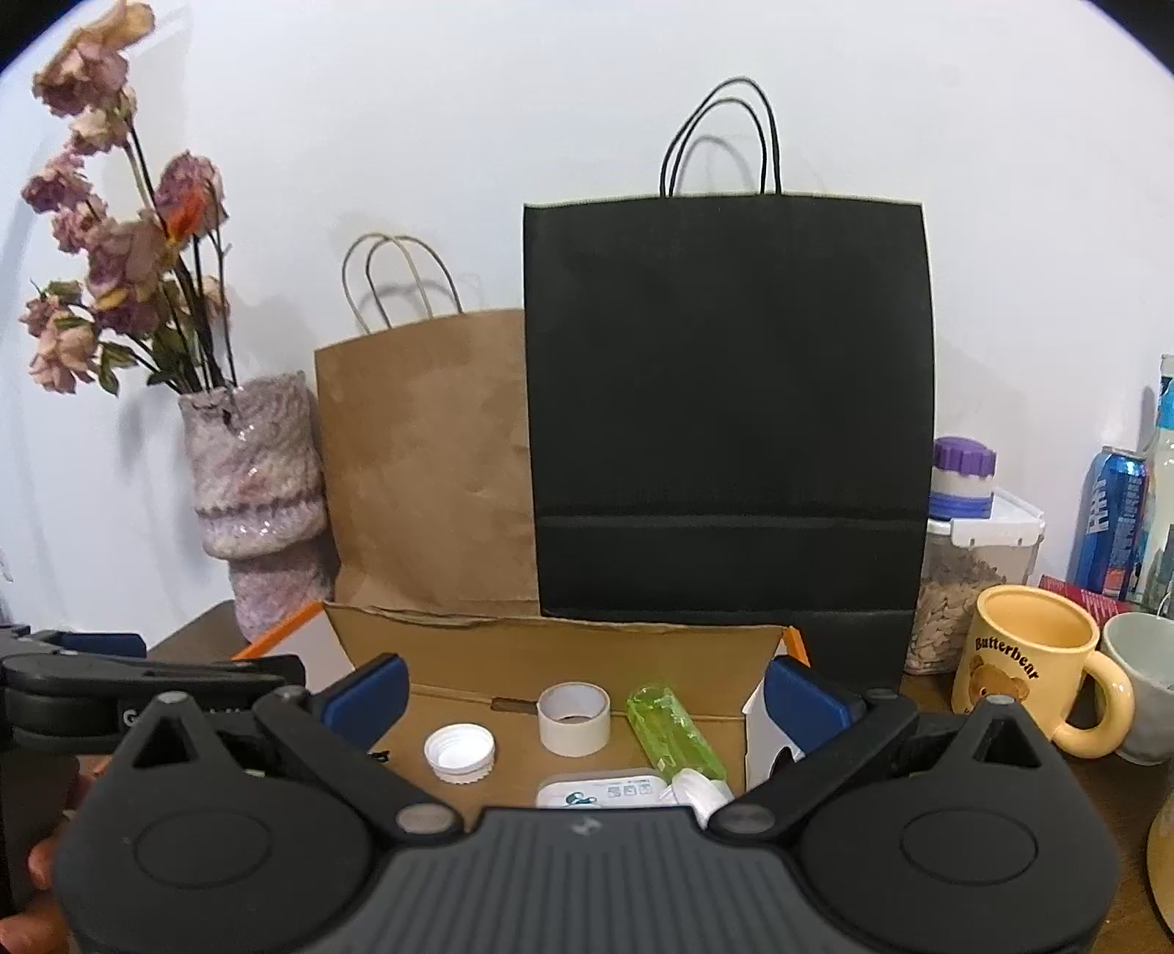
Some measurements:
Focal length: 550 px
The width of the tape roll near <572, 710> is 0.043 m.
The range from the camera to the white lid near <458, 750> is 0.298 m.
